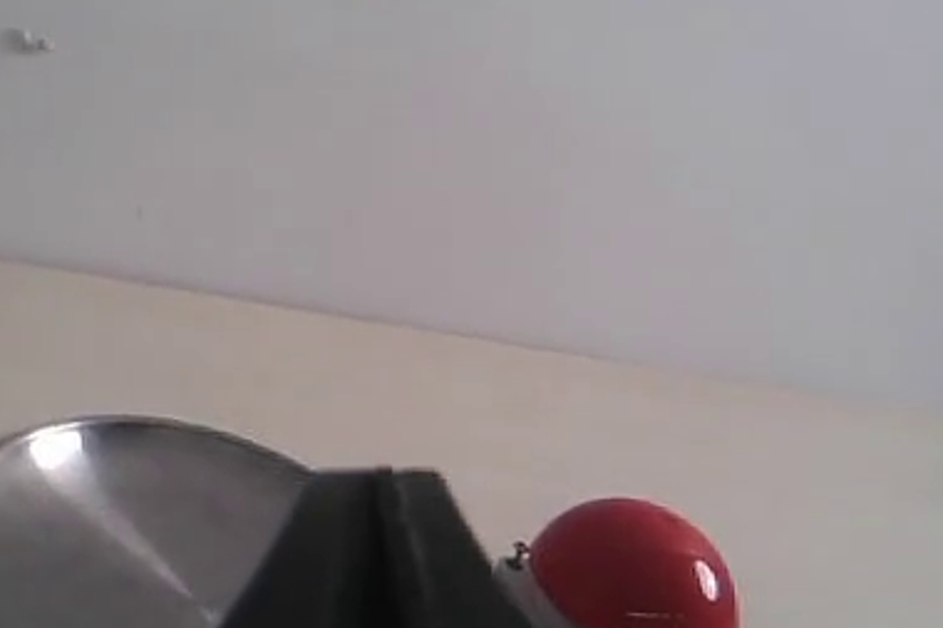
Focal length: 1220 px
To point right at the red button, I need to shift 10.2 cm right and 23.0 cm down.
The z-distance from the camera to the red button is 49.7 cm.
